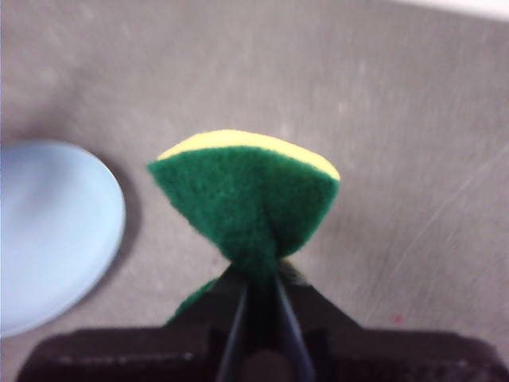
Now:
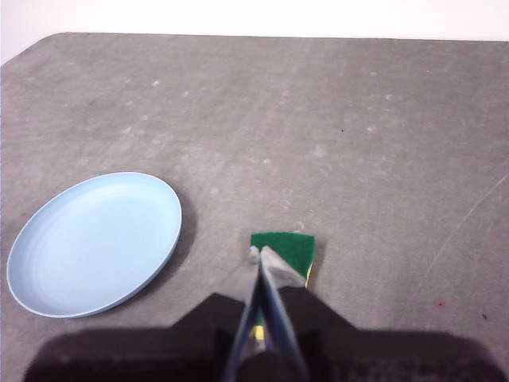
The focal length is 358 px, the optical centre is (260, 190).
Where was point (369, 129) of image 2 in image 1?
[339, 108]
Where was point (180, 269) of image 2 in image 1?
[123, 271]
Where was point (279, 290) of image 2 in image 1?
on the gripper
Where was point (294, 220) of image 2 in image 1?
hidden
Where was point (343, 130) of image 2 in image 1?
[311, 106]
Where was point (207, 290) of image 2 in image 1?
[157, 296]
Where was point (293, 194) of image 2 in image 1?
hidden
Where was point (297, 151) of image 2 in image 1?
[260, 128]
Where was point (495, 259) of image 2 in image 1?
[452, 273]
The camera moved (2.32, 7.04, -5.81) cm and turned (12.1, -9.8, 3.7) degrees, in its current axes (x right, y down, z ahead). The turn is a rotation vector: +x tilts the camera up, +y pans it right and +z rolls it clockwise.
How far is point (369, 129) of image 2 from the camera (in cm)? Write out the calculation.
Match in image 1: (339, 108)
Lens distortion: small
Corrected for the turn = (339, 108) rotated by (-12.1, 9.8, -3.7) degrees = (400, 176)
Shift in y = 176 − 129 = 47 px
Pixels from centre = 176 − 190 = -14 px
Depth = (focal length × move down − pixels from centre × move ahead) ÷ shift = (358 × 7.04 − (-14) × (-5.81)) ÷ 47 = (2520.32 − 81.34) ÷ 47 = 2438.98 ÷ 47 = 51.9 cm
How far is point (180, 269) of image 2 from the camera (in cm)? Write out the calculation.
Match in image 1: (123, 271)
Lens distortion: small
Corrected for the turn = (123, 271) rotated by (-12.1, 9.8, -3.7) degrees = (190, 357)
Shift in y = 357 − 269 = 88 px
Pixels from centre = 357 − 190 = 167 px
Depth = (focal length × move down − pixels from centre × move ahead) ÷ shift = (358 × 7.04 − 167 × (-5.81)) ÷ 88 = (2520.32 − (-970.27)) ÷ 88 = 3490.59 ÷ 88 = 39.7 cm
